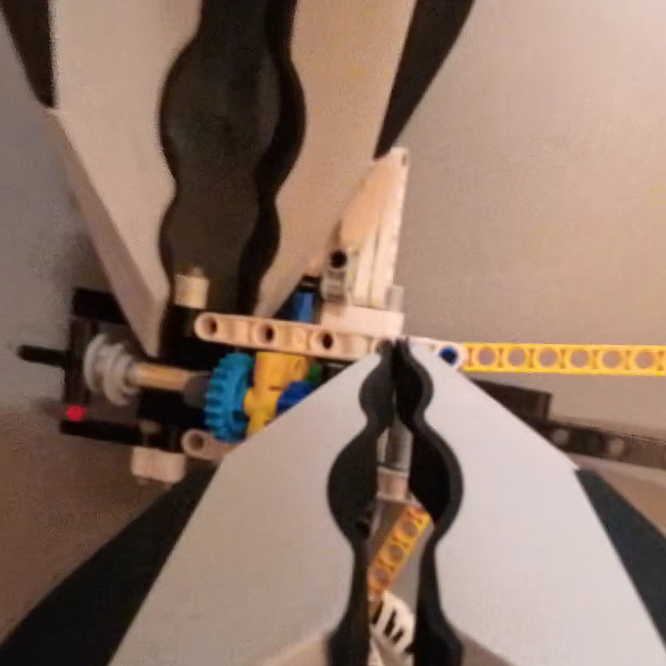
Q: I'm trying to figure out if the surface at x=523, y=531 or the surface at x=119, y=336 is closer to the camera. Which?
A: The surface at x=523, y=531.
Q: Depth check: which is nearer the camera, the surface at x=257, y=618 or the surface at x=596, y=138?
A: The surface at x=257, y=618.
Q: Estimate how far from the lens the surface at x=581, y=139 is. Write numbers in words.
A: Nineteen centimetres.
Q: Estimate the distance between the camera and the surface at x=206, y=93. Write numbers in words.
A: Twenty-one centimetres.
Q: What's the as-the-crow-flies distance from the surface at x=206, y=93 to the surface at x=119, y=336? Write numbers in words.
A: Eight centimetres.
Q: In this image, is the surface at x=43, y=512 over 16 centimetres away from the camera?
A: Yes.
